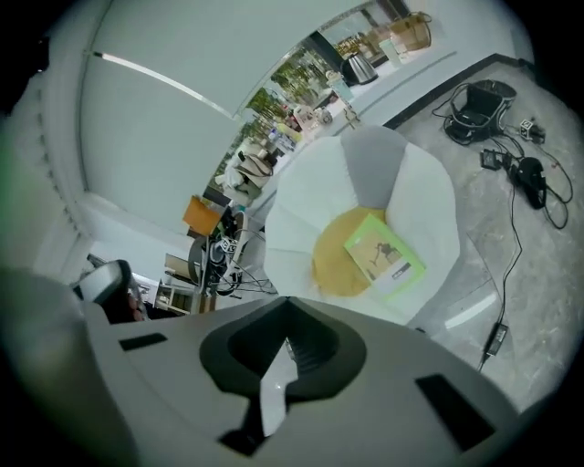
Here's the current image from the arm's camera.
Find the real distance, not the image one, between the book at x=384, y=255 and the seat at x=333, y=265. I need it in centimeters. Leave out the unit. 23
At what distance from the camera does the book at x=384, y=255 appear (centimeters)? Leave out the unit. 38
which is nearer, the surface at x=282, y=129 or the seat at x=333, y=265 seat at x=333, y=265
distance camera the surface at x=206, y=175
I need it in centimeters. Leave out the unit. 115
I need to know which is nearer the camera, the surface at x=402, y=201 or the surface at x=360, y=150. surface at x=402, y=201
